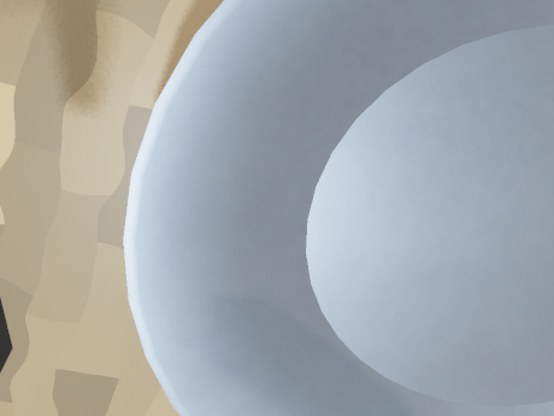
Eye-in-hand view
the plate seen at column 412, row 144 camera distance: 163 mm
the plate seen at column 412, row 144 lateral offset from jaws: right 32 mm
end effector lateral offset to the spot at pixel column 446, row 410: right 49 mm
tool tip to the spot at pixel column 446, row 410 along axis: 47 mm
